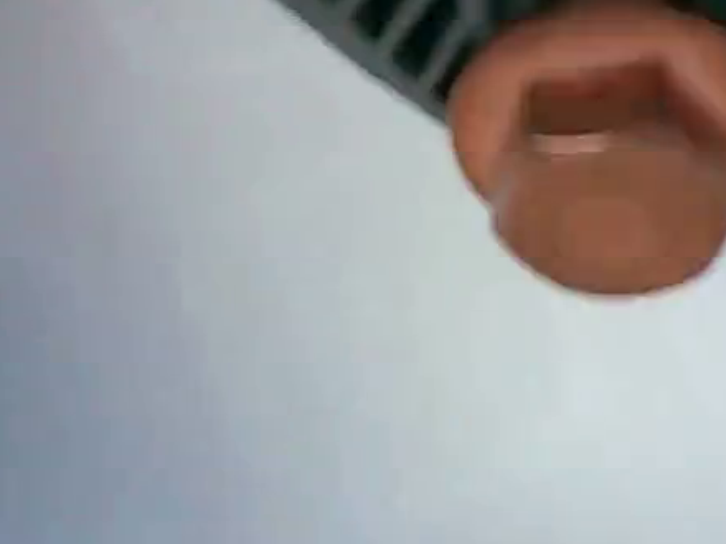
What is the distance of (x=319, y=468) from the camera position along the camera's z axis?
249 millimetres

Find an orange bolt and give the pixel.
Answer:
(616, 162)

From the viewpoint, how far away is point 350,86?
9.06 inches

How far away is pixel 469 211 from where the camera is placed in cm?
23.3

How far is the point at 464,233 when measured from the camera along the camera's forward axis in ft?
0.76
